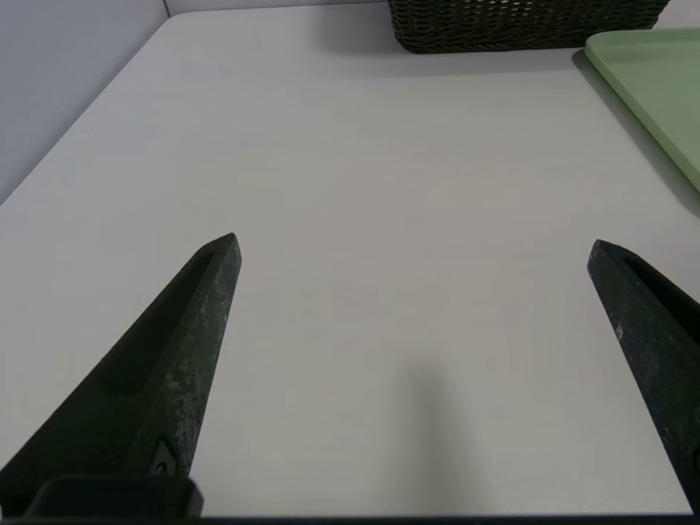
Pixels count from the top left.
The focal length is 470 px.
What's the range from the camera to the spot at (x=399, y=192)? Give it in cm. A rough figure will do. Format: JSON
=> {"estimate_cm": 29}
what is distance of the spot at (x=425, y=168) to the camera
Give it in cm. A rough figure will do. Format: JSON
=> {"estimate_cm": 30}
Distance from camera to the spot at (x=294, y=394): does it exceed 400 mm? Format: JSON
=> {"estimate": false}
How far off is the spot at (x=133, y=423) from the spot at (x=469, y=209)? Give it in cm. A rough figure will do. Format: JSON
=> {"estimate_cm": 23}
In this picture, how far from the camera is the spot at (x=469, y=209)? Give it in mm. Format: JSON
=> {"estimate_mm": 269}
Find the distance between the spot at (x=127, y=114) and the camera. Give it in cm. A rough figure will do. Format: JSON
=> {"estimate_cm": 39}
